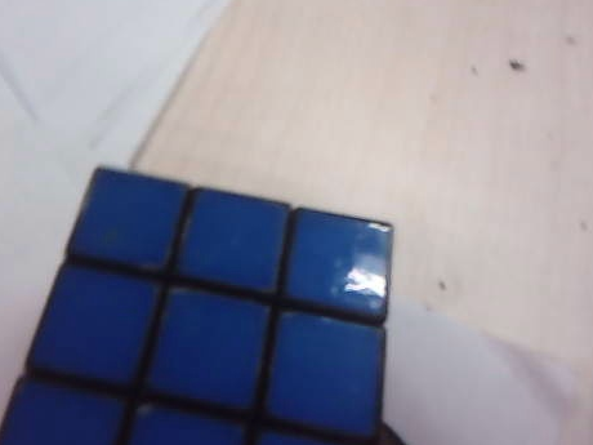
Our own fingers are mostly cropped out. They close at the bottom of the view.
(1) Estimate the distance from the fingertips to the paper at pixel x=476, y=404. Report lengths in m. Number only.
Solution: 0.090
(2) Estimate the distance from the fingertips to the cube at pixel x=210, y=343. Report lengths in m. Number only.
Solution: 0.015
